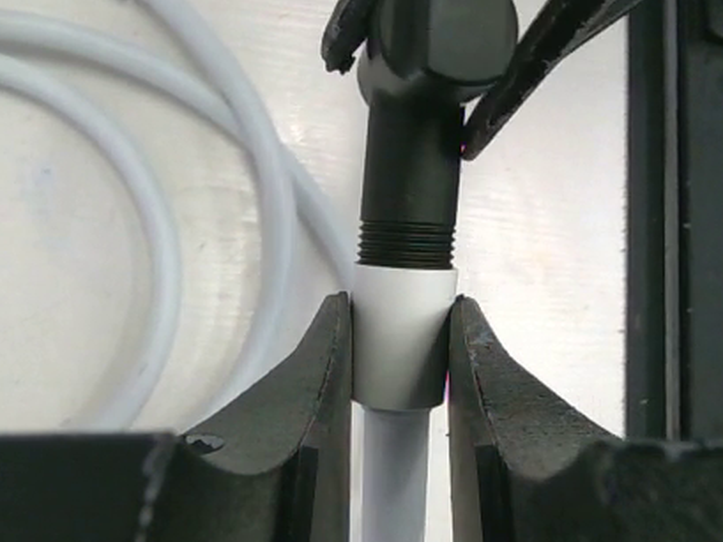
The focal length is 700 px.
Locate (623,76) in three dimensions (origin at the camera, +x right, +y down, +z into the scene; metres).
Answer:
(0.157, -0.116, 0.398)

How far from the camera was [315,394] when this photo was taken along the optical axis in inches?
3.70

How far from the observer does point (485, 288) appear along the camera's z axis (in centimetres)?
36.2

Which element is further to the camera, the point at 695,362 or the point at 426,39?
the point at 695,362

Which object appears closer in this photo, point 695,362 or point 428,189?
point 428,189

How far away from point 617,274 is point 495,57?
0.288 meters

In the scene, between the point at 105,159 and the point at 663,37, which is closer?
the point at 105,159

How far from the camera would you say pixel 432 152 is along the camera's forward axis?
0.136 metres

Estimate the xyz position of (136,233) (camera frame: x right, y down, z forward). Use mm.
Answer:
(-106, -18, 338)

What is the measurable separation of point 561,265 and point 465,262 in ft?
0.180

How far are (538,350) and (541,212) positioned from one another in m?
0.075

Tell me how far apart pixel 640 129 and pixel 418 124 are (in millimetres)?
309

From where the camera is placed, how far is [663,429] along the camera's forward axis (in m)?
0.368

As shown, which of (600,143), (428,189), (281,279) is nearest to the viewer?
(428,189)

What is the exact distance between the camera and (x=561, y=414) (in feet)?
0.277

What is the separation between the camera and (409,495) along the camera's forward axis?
148mm

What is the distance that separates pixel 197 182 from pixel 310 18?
109 millimetres

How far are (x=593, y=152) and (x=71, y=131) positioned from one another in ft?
0.905

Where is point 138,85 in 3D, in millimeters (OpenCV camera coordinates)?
(-110, -92, 348)

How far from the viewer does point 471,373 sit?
0.100 metres

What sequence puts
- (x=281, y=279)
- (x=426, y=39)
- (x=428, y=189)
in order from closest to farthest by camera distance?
1. (x=426, y=39)
2. (x=428, y=189)
3. (x=281, y=279)

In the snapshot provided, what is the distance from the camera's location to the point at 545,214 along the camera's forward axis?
1.229 ft

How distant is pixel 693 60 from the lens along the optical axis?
40.2 centimetres
